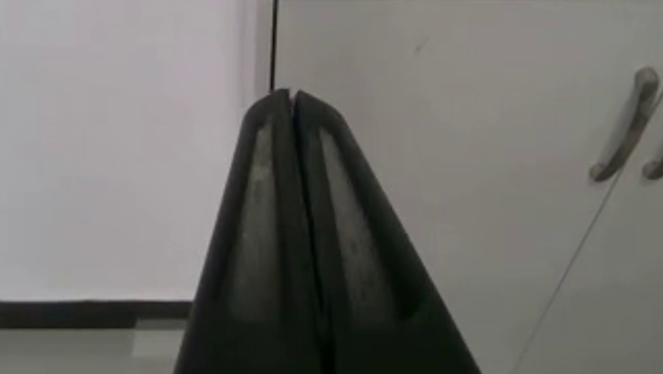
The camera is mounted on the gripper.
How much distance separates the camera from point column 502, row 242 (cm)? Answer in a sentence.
Looking through the camera, point column 502, row 242 is about 57.7 centimetres away.
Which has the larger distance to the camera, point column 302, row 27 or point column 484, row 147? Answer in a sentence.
Comparing point column 484, row 147 and point column 302, row 27, the more distant object is point column 484, row 147.
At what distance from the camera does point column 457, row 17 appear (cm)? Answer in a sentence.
The depth at point column 457, row 17 is 41.0 centimetres.
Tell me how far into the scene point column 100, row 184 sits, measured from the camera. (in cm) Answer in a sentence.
Along the camera's viewing axis, point column 100, row 184 is 87.7 centimetres out.
